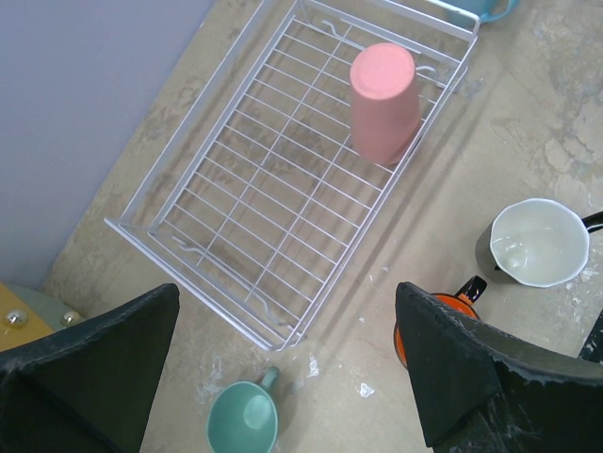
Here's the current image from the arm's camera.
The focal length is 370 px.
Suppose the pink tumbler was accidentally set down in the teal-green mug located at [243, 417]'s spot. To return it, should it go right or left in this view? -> right
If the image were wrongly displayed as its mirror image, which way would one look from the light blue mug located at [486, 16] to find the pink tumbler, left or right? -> right
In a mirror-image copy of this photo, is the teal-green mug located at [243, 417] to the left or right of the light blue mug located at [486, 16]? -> right
